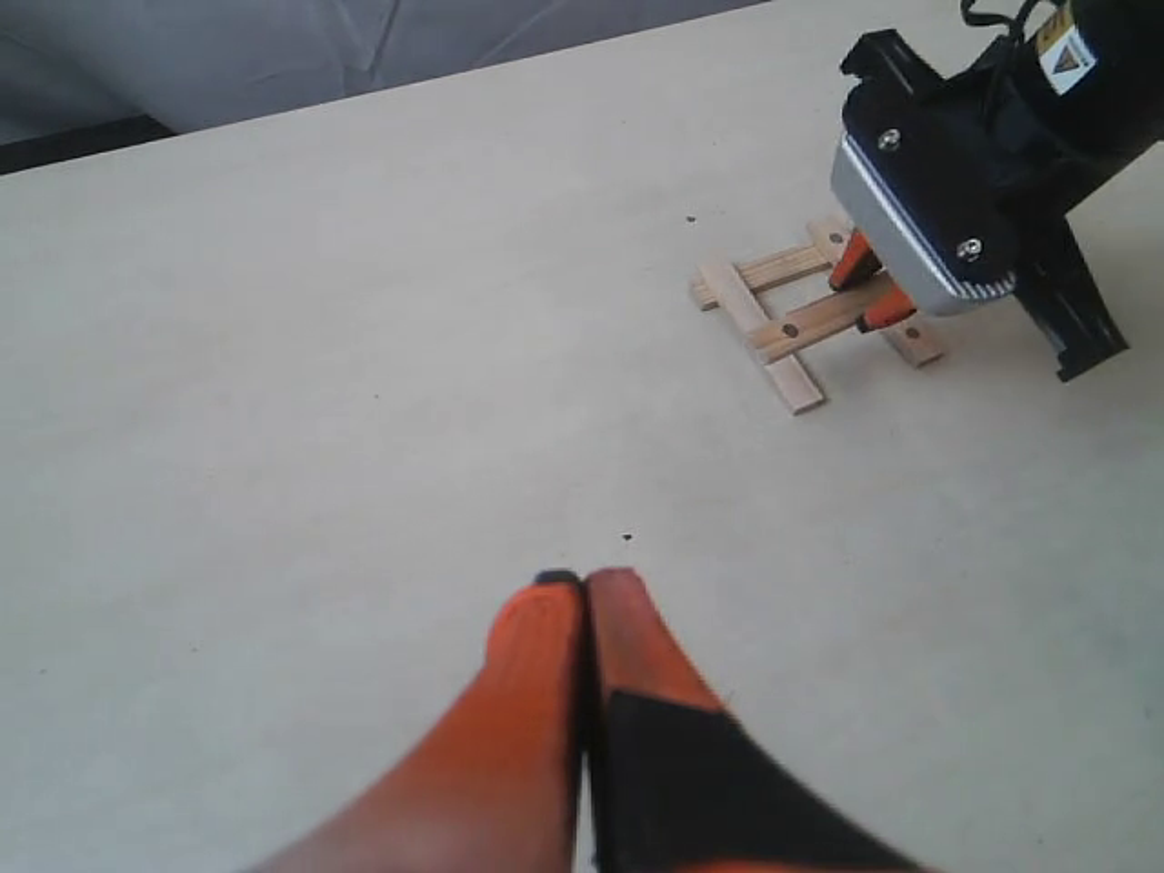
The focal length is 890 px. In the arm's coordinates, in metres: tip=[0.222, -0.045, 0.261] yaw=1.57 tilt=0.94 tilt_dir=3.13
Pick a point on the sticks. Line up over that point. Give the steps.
Sticks: pixel (801, 324)
Going straight down, the gripper lands at: (573, 868)
Gap right in the image ≈ 0.116 m
Gap up in the image ≈ 0.241 m
Image right, in the arm's axes = (cos(yaw), sin(yaw)) = (cos(1.57), sin(1.57)) = (0.001, 1.000)
Image up, in the arm's axes = (-sin(yaw), cos(yaw)) = (-1.000, 0.001)
Move = gap right × image right + gap up × image up = 0.116 × (0.001, 1.000) + 0.241 × (-1.000, 0.001) = (-0.241, 0.116) m
Target = tip + move = (0.222, -0.045) + (-0.241, 0.116) = (-0.019, 0.071) m
Length of the move = √((-0.241)² + 0.116²) = 0.267 m
Lined up to begin with (within 0.02 m)? 0.267 ≥ 0.02, so no
